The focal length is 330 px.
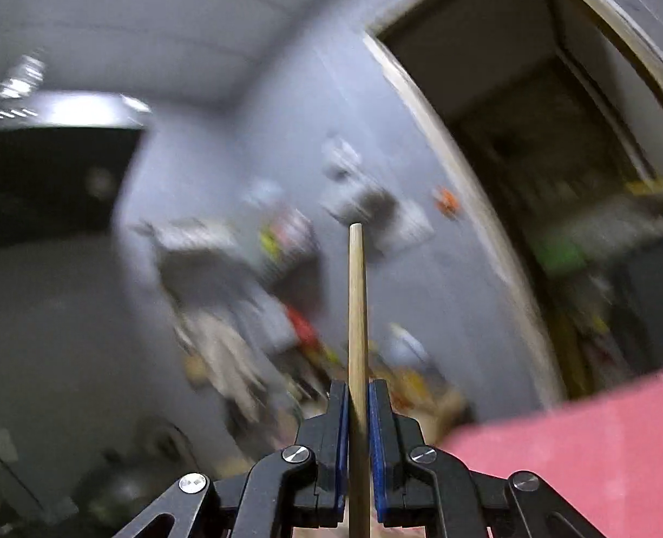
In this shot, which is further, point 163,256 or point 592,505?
point 163,256

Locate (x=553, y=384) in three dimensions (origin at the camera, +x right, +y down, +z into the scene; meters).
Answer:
(0.582, 0.291, 0.692)

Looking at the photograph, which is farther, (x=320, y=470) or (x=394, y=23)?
(x=394, y=23)

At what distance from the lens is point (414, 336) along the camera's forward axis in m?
0.939

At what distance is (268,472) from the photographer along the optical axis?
0.225 feet

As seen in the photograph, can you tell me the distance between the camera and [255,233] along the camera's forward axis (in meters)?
1.299

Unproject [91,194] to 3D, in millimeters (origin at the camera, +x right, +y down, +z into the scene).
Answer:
(-622, -209, 686)

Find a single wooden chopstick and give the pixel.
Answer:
[358,310]

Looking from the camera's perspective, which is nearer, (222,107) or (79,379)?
(79,379)

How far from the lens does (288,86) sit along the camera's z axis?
1.213 meters

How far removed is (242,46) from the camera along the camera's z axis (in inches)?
47.75

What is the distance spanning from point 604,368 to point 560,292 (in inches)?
21.78

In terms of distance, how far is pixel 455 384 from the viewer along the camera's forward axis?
0.862 metres

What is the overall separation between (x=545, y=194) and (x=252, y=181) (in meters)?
1.660

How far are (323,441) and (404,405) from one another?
86.6cm

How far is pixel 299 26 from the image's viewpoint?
3.823 feet

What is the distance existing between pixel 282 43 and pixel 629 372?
7.557ft

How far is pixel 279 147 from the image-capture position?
4.119 feet
